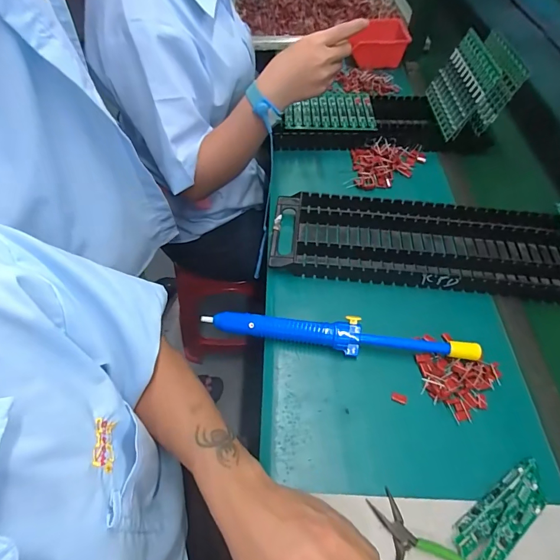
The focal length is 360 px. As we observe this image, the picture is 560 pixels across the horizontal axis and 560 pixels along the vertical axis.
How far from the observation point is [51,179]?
0.375m

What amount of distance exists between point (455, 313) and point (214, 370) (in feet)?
2.637

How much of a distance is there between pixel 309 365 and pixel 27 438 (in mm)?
281

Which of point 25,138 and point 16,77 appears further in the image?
point 25,138

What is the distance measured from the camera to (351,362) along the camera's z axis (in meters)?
0.428

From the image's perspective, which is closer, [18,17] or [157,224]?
[18,17]

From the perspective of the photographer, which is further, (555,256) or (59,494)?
(555,256)

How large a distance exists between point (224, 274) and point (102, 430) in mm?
594

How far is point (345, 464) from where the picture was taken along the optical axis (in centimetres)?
36.5

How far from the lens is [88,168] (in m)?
0.392

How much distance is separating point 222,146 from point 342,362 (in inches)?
13.51

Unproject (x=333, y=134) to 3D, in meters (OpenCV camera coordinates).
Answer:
(0.095, -0.259, 0.644)

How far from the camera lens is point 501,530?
32.2 cm

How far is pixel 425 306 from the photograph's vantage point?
1.588 feet

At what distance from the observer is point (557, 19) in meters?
1.072

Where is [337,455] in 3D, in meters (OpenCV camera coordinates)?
(0.058, 0.179, 0.370)

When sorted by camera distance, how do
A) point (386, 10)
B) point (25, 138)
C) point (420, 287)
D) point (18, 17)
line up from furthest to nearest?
point (386, 10) > point (420, 287) > point (25, 138) > point (18, 17)

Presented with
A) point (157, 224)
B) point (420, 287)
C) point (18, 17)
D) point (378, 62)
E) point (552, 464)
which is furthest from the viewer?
point (378, 62)

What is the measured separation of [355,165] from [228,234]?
290 millimetres

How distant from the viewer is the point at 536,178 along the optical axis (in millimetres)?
725

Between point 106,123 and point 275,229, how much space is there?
0.243 m

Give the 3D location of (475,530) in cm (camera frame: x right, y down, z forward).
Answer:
(17.7, 22.7, 32.7)

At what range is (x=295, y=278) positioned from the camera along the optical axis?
1.638 ft
